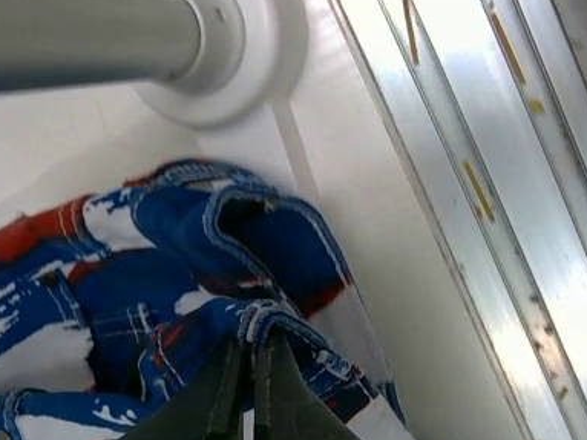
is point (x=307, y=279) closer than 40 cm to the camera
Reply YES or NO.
YES
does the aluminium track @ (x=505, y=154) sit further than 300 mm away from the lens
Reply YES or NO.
NO
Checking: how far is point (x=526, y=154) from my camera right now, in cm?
21.1 cm
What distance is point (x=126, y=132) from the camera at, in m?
0.234 m
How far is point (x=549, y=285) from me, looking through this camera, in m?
0.220 m
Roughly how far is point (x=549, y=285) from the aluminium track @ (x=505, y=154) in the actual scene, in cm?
5.1 cm
